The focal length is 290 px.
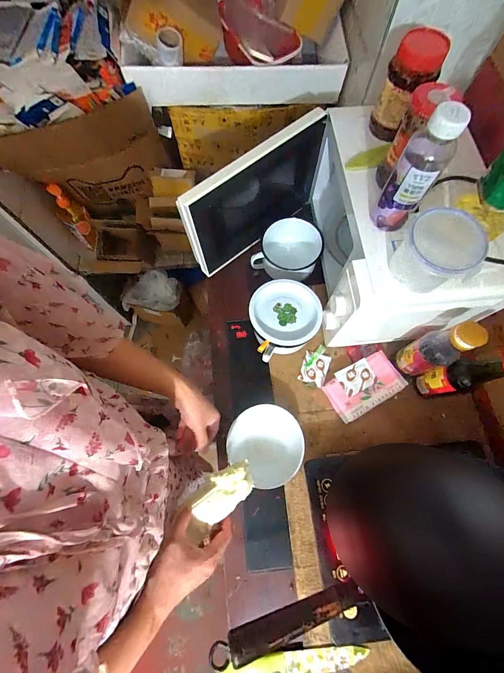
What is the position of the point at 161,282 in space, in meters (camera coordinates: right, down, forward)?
(-0.378, -0.224, 1.196)

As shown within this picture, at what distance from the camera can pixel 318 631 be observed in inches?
20.01

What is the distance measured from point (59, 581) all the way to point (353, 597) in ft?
1.262

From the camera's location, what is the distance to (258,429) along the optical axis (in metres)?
0.573

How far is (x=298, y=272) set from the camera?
2.240 ft

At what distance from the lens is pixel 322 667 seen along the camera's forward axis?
48.8cm

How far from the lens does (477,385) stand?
1.632 feet

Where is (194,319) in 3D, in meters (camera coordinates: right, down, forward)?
(-0.290, -0.083, 1.435)

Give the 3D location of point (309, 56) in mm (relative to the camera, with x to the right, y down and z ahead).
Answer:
(137, -668, 684)

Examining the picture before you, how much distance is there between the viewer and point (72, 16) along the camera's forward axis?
72.0 centimetres

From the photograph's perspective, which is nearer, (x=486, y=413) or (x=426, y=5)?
(x=426, y=5)

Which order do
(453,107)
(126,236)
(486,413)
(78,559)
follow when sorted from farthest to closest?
(126,236) → (486,413) → (453,107) → (78,559)

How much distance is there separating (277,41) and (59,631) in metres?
1.005

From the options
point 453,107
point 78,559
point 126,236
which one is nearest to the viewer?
point 78,559

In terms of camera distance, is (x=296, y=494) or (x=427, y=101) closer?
(x=427, y=101)

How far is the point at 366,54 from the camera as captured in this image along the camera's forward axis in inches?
24.27

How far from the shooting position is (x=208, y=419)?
0.512m

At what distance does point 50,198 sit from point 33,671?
109.7 centimetres

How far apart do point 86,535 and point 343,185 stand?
763mm

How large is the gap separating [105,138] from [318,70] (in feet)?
1.729

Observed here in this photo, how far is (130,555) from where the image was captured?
28.3 centimetres

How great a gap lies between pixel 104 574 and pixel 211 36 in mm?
930

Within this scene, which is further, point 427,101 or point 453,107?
point 427,101
